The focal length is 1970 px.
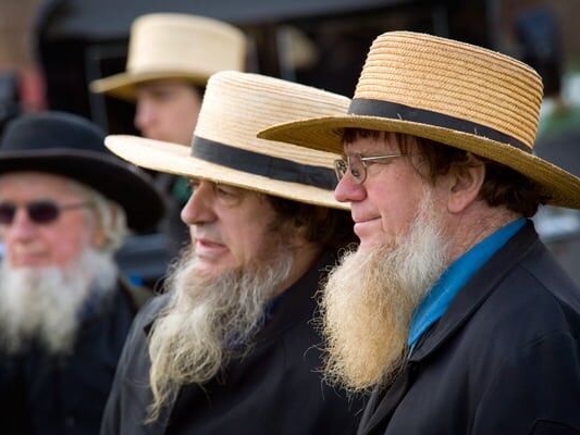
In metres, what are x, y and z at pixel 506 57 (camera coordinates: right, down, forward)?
(0.53, -0.39, 4.83)

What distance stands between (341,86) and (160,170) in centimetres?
752

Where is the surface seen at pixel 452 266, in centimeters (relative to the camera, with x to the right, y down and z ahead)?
(40, 12, 483)

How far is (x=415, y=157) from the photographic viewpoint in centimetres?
489

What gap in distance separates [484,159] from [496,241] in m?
0.21

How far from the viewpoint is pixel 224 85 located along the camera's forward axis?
6317 mm

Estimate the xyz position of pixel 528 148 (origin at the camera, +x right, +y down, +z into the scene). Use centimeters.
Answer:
(59, -17, 490)

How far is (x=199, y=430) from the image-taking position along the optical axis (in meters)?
5.98

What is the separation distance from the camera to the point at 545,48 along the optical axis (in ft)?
43.4

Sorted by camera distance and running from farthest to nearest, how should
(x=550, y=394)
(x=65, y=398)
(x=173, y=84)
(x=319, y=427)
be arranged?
(x=173, y=84)
(x=65, y=398)
(x=319, y=427)
(x=550, y=394)

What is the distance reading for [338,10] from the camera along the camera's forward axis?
13.8 meters

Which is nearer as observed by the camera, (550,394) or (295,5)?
(550,394)

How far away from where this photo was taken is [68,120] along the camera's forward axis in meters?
8.66

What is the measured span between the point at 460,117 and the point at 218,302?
166 cm

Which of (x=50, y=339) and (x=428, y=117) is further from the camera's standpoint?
(x=50, y=339)

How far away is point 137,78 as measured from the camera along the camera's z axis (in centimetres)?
1103

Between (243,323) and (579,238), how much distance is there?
22.0 feet

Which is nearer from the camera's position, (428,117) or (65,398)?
(428,117)

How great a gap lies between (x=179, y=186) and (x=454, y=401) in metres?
6.11

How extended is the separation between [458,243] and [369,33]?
29.1ft

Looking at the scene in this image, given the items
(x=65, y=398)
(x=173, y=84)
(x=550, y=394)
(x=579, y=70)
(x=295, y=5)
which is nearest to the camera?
(x=550, y=394)

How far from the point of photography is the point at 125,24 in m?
14.1

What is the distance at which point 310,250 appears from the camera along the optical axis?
6.35 metres
